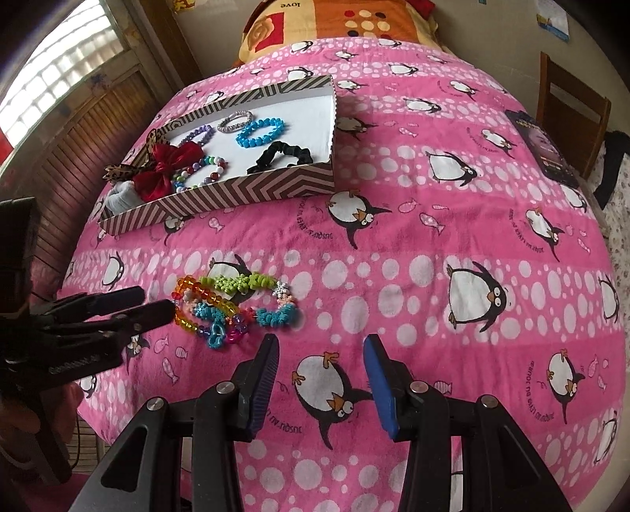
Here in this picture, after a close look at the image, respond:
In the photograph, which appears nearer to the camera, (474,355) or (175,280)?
(474,355)

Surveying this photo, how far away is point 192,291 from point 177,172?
0.191 meters

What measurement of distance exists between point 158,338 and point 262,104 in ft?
1.160

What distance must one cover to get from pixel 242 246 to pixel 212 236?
1.51 inches

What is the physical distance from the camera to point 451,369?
13.0cm

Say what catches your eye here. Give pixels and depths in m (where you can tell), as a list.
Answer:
- orange pillow [335, 23]
- dark booklet [543, 145]
- striped box [256, 184]: 0.188 m
- wooden chair [570, 102]

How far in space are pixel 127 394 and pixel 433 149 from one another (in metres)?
0.396

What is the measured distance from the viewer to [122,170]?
242 mm

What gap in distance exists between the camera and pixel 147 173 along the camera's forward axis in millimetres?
233

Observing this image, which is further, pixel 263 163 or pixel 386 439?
pixel 263 163

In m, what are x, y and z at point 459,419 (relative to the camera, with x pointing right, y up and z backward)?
(0.049, -0.048, -0.063)

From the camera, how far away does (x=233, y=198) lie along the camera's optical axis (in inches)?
8.01

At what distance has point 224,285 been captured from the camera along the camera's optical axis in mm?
181

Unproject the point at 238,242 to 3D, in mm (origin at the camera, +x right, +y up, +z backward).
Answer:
(-68, 32, -201)

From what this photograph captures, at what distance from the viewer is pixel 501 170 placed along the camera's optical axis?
18.6 centimetres

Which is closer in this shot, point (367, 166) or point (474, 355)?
point (474, 355)

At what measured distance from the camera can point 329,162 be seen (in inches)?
6.60

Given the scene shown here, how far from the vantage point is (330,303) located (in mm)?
164
